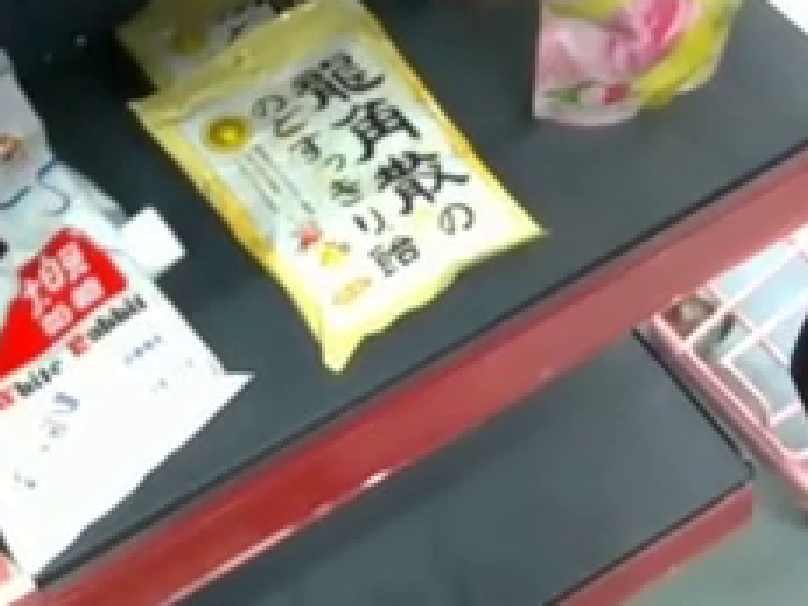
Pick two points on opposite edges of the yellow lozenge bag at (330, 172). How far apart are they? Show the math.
True span: about 12.9 cm
Edges: (241, 240), (428, 99)
Apparent span = sqrt((428 - 241)^2 + (240 - 99)^2) = 234 px
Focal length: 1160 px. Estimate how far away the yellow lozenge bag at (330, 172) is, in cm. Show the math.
Depth = focal length * true span / apparent span = 1160 * 12.9 / 234 = 63.9 cm
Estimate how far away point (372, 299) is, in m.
0.57
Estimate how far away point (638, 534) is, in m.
0.94
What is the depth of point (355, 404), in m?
0.57
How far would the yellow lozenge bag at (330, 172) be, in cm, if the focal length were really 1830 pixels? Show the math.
Depth = focal length * true span / apparent span = 1830 * 12.9 / 234 = 100.9 cm
